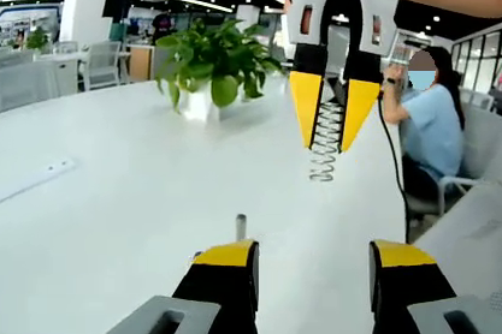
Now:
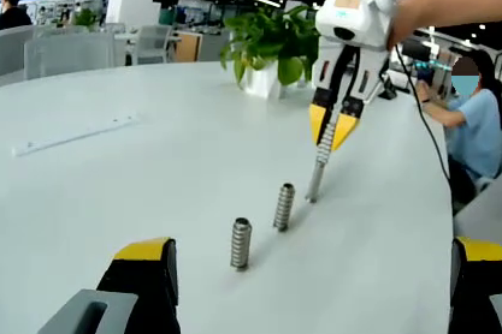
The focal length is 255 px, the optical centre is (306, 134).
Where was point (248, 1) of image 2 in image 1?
[200, 8]
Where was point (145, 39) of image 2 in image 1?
[96, 56]
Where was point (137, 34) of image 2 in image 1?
[88, 52]
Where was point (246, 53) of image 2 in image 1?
[179, 76]
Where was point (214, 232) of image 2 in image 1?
[143, 298]
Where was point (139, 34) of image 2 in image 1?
[89, 52]
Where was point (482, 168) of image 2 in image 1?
[442, 165]
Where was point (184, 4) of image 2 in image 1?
[137, 15]
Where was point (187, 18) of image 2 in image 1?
[140, 30]
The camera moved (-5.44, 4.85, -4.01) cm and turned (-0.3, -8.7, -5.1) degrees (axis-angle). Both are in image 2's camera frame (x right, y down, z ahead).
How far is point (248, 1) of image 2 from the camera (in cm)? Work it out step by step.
In image 1: (200, 8)
Lens distortion: too large to triangulate
Depth ≈ 557.9 cm
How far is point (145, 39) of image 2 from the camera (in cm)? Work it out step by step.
In image 1: (96, 56)
Lens distortion: too large to triangulate
Depth ≈ 243.5 cm
